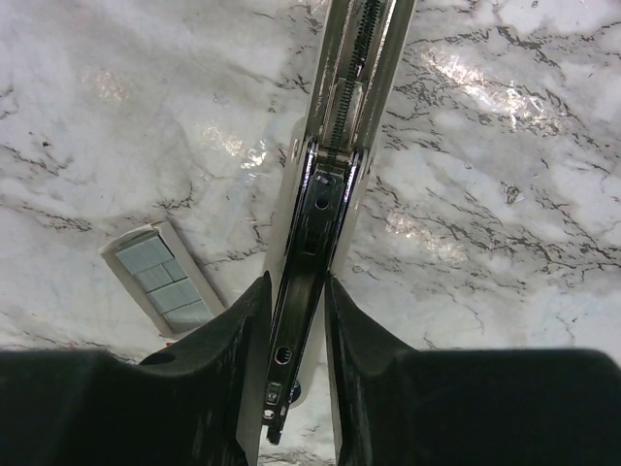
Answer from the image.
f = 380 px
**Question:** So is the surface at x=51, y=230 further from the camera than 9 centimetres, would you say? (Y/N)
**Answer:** Y

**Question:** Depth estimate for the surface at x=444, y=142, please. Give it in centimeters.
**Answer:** 14.3 centimetres

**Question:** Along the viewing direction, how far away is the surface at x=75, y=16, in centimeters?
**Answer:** 13.4 centimetres

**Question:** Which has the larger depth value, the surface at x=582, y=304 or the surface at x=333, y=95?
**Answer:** The surface at x=582, y=304

